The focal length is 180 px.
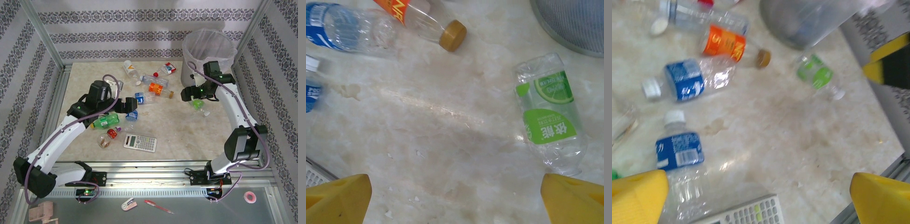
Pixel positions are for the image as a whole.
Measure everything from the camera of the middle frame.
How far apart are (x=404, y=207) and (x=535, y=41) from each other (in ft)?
1.05

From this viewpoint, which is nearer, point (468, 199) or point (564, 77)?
point (564, 77)

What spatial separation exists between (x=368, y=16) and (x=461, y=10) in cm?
13.3

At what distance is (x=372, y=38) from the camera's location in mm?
266

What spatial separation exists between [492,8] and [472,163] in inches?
9.03

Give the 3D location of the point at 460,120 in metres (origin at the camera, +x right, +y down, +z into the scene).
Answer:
(0.008, 0.010, 0.276)

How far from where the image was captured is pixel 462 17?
10.81 inches

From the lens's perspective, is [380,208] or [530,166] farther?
[380,208]

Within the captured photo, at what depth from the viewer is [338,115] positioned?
0.32 metres

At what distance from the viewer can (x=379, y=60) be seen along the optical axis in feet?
0.99

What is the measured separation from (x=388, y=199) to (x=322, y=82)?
9.27 inches

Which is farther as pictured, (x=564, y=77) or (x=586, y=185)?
(x=564, y=77)

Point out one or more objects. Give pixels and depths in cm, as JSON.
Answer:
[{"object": "green-labelled bottle", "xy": [548, 116], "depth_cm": 20.0}]

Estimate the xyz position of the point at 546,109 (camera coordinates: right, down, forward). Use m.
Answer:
(0.101, -0.005, 0.201)

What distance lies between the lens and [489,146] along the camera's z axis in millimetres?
268

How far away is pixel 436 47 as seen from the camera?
28.3cm

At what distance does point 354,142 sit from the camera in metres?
0.31

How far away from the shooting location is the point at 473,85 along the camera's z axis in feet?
0.89
